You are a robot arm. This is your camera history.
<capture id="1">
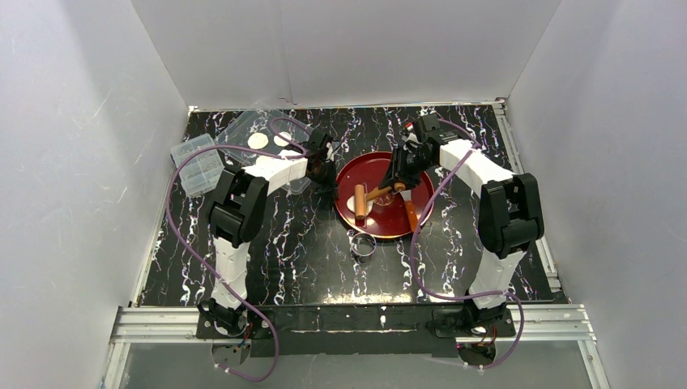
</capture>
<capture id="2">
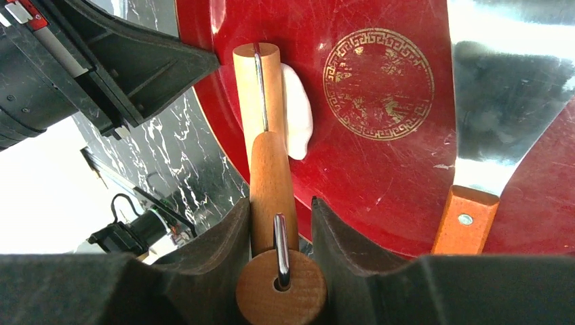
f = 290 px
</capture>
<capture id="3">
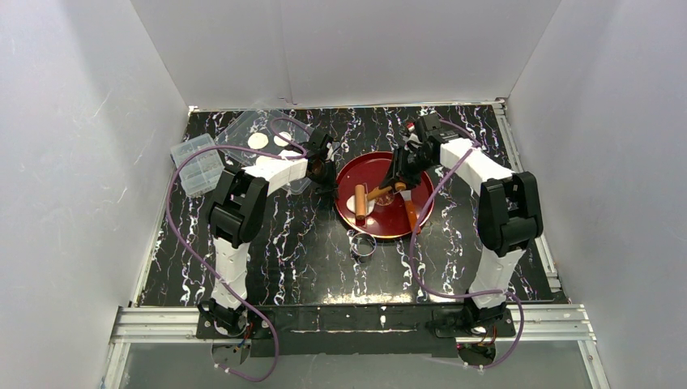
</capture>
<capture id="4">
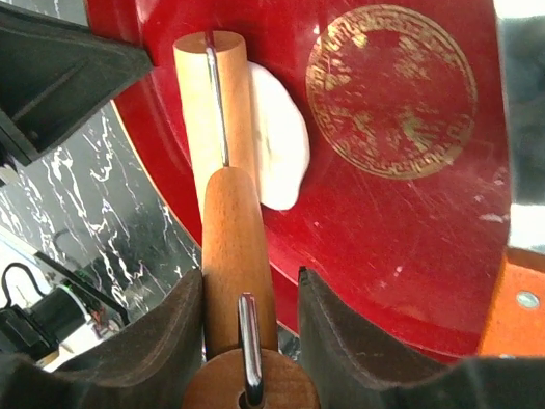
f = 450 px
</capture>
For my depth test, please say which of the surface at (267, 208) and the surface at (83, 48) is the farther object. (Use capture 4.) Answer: surface at (267, 208)
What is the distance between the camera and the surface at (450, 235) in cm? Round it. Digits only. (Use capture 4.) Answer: 19
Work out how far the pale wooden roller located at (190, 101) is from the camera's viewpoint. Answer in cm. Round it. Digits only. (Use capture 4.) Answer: 19
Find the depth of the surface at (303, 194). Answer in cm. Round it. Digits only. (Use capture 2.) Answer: 27
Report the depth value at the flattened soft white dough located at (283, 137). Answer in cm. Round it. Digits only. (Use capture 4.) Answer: 21
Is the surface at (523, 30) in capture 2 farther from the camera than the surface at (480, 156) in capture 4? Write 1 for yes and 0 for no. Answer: 0
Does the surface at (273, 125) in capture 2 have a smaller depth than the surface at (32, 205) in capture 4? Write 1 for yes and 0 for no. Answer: 1
